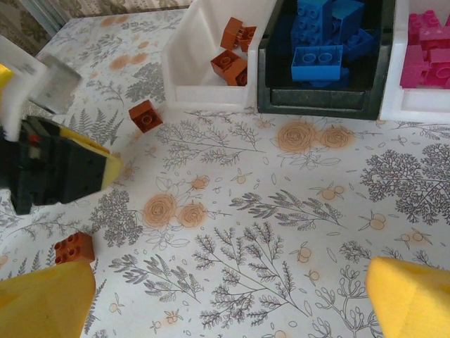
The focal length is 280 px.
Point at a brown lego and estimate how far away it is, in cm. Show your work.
Position in the image: (75, 248)
Edges: (54, 249), (92, 246)
Apparent size = √((92 - 54)² + (249 - 246)²) = 38 px
Real size ≈ 3.9 cm
Depth = focal length · real size / apparent size = 280 · 3.9 / 38 = 28.7 cm
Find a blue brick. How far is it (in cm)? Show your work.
Position in the image: (314, 63)
Edges: (291, 64), (341, 62)
Apparent size = √((341 - 291)² + (64 - 62)²) = 50 px
Real size ≈ 4.8 cm
Depth = focal length · real size / apparent size = 280 · 4.8 / 50 = 26.9 cm
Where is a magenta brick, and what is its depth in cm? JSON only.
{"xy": [415, 66], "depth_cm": 26.9}
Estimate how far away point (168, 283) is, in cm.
26.1
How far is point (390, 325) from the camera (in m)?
0.082
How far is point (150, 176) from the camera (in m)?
0.336
